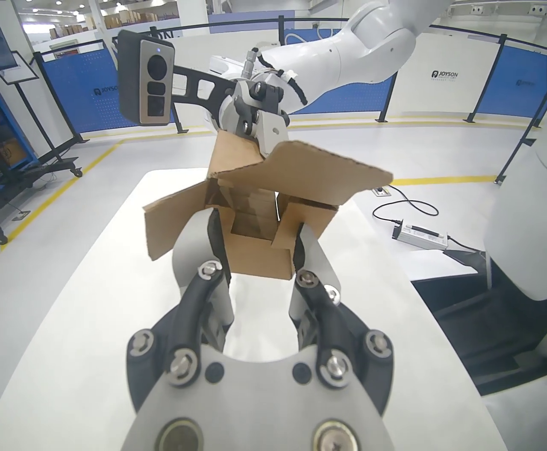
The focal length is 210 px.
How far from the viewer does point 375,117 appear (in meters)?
3.001

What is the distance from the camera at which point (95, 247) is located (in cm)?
40.5

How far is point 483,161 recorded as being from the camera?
75.98 inches

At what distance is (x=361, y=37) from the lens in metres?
0.306

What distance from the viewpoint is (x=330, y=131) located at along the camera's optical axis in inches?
105.86

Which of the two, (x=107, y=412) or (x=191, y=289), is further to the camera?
(x=107, y=412)

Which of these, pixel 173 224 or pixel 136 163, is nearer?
pixel 173 224

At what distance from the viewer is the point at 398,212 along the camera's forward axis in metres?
1.433

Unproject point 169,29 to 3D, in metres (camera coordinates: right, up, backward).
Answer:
(-1.034, 2.246, -2.136)

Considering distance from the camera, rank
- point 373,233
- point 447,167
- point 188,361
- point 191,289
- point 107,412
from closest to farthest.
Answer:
point 188,361 → point 191,289 → point 107,412 → point 373,233 → point 447,167

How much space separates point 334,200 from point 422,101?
153.27 inches

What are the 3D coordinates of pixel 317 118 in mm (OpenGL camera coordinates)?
(832, 1642, -2998)

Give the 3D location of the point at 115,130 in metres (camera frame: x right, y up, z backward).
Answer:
(-2.137, 1.454, -2.883)

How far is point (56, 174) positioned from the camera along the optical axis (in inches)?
83.64

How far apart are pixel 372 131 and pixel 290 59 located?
9.619 ft

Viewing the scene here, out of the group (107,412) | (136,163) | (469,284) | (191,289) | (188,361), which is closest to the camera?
(188,361)

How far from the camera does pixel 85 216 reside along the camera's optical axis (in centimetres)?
152.8

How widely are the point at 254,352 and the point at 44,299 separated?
1.378 meters

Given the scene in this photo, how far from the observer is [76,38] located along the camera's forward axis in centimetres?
262.8

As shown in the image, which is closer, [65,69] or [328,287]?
[328,287]

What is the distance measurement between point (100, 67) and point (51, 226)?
218.9 cm

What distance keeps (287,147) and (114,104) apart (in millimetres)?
3638

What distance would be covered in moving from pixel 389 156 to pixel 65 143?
412.9cm
